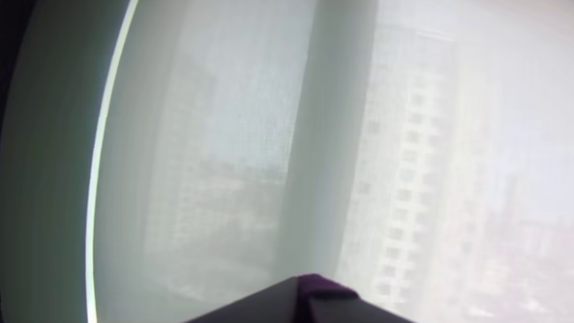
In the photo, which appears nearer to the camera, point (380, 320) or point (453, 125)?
point (380, 320)

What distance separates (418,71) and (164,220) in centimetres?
60.0

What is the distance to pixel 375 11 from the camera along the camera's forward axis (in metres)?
0.610

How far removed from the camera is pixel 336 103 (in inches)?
24.23

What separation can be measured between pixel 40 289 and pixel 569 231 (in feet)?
4.393

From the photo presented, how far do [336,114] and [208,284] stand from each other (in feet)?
1.410

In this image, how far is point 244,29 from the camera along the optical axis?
65.9 centimetres

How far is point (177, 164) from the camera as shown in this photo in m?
0.672

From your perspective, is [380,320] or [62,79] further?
[62,79]

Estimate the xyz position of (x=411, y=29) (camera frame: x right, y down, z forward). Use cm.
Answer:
(24.2, -26.8, 59.5)

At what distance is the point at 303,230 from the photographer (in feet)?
2.026

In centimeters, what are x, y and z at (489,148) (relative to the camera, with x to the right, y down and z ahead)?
(38.5, -3.4, 55.6)

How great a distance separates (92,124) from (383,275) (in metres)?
0.714

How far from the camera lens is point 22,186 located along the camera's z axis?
70.6 centimetres

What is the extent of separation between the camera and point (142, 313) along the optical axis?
679mm

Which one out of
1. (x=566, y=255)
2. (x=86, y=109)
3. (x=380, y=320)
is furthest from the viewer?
(x=86, y=109)

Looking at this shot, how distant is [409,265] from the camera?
1.899 ft

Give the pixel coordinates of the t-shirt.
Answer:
(328,286)
